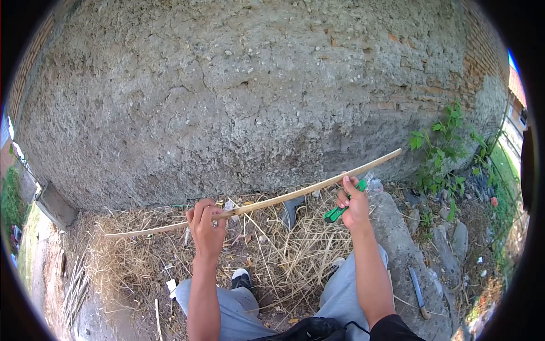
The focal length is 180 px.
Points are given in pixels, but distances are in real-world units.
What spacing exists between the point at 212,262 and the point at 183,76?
0.615m

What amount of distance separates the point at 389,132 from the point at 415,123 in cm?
24.2

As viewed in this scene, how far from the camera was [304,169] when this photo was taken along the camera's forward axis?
36.38 inches

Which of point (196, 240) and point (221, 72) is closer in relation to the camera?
point (196, 240)

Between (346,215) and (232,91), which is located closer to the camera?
(346,215)

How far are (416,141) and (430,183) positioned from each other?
596mm

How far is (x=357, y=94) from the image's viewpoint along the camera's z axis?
25.62 inches

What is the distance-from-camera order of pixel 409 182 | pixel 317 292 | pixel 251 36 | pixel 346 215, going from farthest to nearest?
pixel 409 182 → pixel 317 292 → pixel 251 36 → pixel 346 215

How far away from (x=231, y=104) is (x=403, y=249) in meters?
1.038

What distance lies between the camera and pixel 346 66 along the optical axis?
56.4 centimetres

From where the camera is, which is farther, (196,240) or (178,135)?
(178,135)

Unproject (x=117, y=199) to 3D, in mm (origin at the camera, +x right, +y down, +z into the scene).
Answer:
(-1123, 218, 953)

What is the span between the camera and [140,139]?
0.674 metres

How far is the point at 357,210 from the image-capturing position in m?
0.340

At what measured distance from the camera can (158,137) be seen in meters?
0.687

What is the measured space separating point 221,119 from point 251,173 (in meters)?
0.330

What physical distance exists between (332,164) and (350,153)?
0.123 m

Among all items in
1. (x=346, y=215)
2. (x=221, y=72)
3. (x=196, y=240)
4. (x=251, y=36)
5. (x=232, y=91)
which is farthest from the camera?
(x=232, y=91)

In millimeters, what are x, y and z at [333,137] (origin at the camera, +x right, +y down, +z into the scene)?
(327, -160, 800)

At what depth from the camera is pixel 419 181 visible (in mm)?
1047

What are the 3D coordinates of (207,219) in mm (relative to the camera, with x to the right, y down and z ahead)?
(-120, 98, 329)

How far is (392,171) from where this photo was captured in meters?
1.056

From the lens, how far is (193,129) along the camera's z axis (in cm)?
69.7
